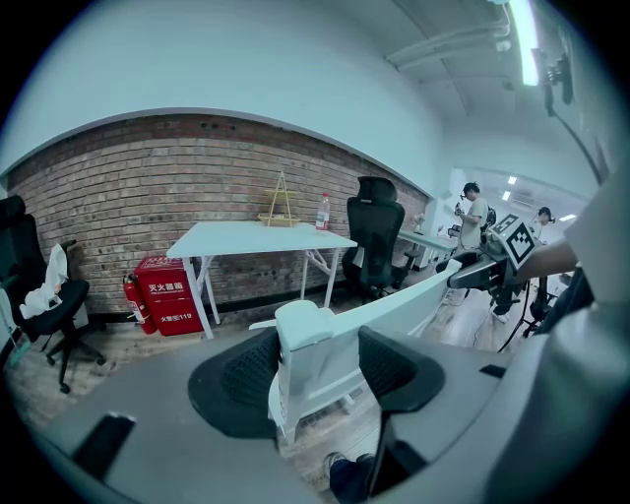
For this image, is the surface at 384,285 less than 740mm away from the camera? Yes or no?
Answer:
no
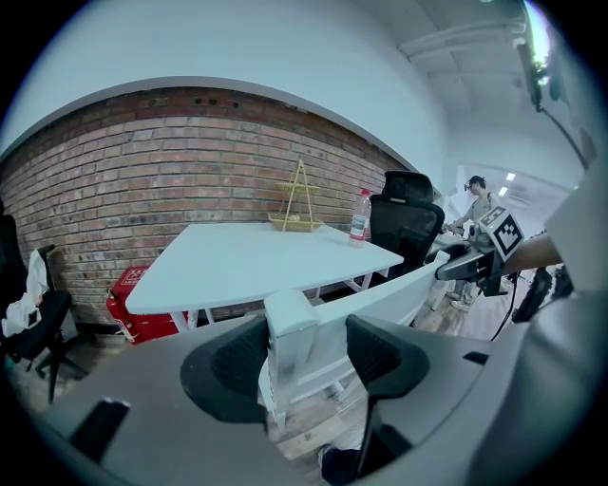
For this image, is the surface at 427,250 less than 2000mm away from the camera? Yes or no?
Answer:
yes
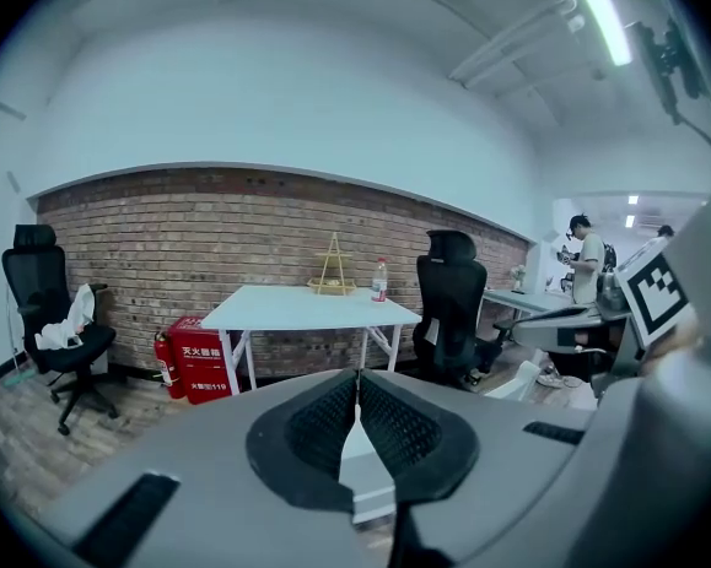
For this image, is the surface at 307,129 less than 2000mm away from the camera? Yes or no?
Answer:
yes
